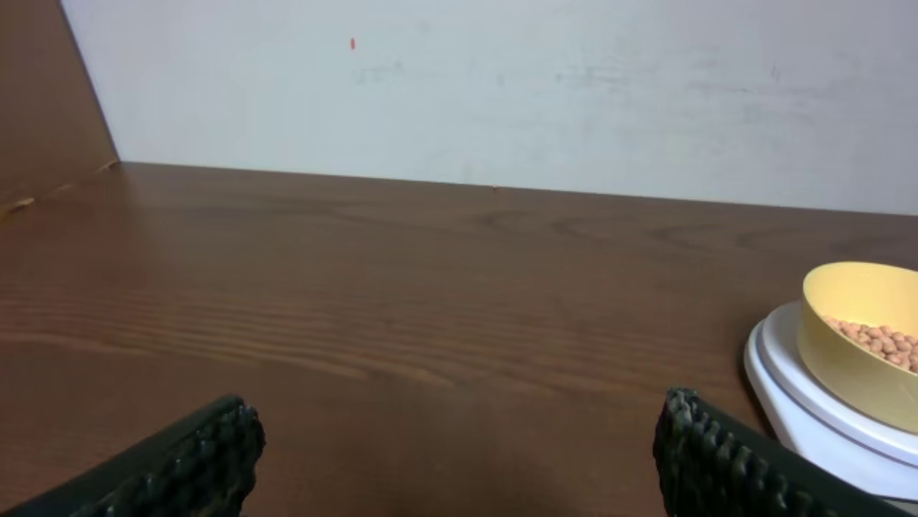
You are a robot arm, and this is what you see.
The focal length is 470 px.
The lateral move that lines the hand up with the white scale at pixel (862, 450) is 0.224 m right.
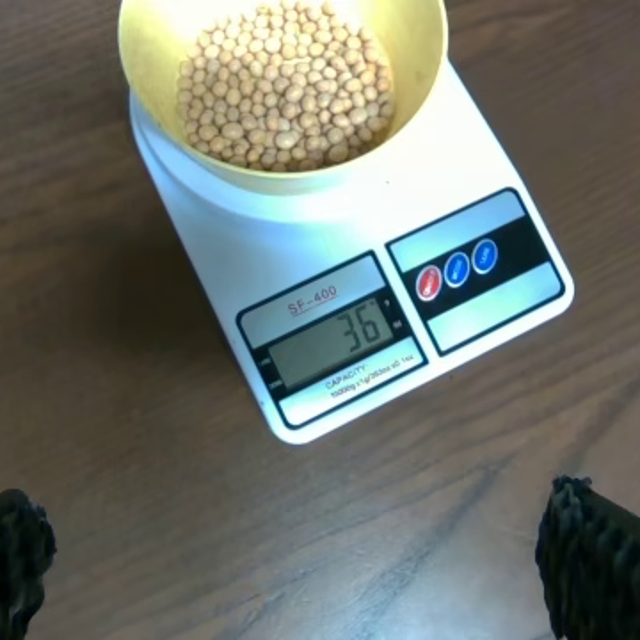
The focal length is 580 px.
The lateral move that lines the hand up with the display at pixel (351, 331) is 0.023 m right.
